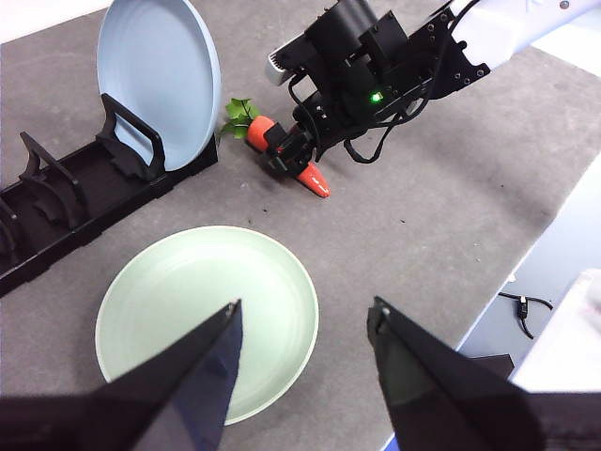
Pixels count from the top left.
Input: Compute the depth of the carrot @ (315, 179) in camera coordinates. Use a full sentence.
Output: The distance between the camera and the carrot @ (315, 179) comes out to 52.9 cm.
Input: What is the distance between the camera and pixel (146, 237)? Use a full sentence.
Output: The distance between the camera and pixel (146, 237) comes out to 48.0 cm.
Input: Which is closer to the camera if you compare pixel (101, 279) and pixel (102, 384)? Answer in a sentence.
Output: When pixel (101, 279) and pixel (102, 384) are compared by distance to the camera, the closer is pixel (102, 384).
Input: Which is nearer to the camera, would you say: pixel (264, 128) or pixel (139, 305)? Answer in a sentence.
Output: Of pixel (264, 128) and pixel (139, 305), the shallower in depth is pixel (139, 305).
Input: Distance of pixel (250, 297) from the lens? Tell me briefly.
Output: From the lens, pixel (250, 297) is about 43.7 cm away.
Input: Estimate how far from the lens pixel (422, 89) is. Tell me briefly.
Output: Looking through the camera, pixel (422, 89) is about 40.1 cm away.
